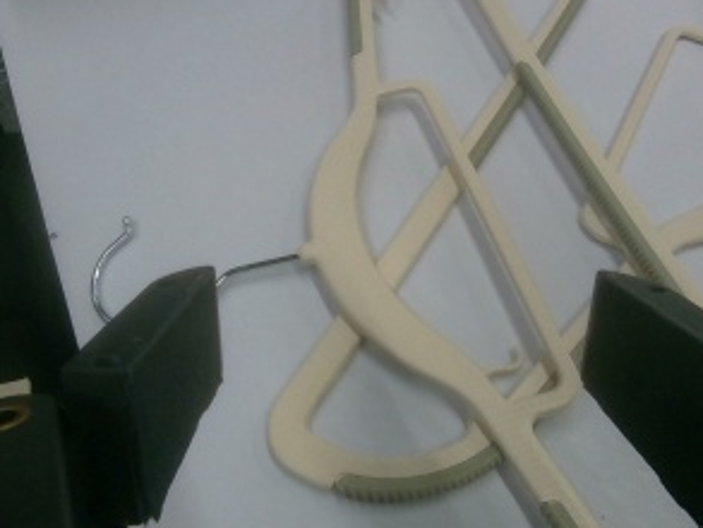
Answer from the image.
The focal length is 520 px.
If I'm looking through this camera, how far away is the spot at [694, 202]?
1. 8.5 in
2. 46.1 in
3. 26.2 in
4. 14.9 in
1.
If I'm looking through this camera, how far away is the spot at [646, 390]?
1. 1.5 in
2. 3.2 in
2.
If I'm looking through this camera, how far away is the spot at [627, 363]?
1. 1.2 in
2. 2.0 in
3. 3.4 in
3.
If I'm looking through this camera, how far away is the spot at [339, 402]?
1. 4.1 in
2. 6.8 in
2.
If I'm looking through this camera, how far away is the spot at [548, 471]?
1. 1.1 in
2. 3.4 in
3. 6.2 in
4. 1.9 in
3.
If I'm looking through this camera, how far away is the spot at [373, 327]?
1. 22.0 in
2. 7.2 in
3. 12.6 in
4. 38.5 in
2.
